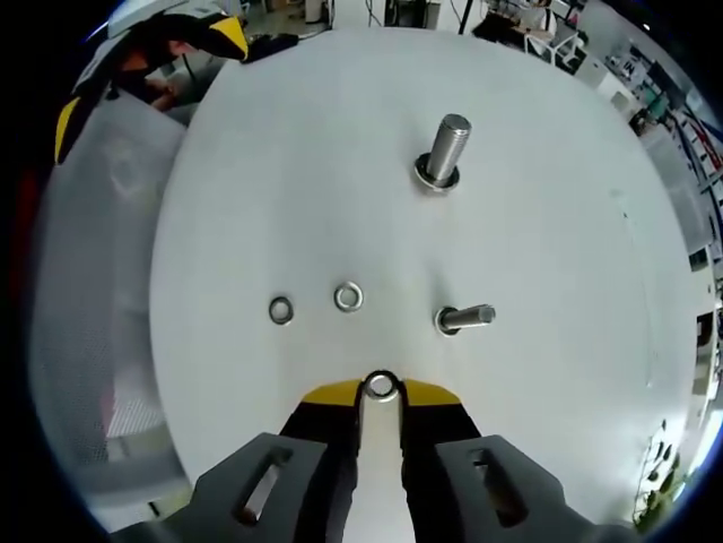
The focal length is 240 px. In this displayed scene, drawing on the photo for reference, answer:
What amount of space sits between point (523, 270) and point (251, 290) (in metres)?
0.205

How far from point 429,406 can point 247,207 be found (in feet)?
0.608

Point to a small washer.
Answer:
(383,384)

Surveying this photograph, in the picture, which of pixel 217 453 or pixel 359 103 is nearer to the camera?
pixel 217 453

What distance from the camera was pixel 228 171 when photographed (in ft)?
0.593

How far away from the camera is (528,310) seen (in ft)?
0.505

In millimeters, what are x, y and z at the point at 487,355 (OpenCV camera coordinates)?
(80, 55, 146)

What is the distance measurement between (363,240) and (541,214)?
0.166 m

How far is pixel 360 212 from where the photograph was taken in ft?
0.556

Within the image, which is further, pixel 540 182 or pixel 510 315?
pixel 540 182

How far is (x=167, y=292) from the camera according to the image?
15.4 centimetres

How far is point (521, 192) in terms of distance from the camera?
0.179m

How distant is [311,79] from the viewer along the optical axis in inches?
8.60

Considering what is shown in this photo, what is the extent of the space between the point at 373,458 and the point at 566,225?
26.1cm

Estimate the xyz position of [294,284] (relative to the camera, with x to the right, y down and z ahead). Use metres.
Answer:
(-0.052, 0.006, 0.156)

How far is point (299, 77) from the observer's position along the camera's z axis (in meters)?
0.221

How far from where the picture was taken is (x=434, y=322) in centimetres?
15.1

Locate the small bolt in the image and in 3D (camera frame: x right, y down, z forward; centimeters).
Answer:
[465,318], at (4.7, 2.1, 11.1)
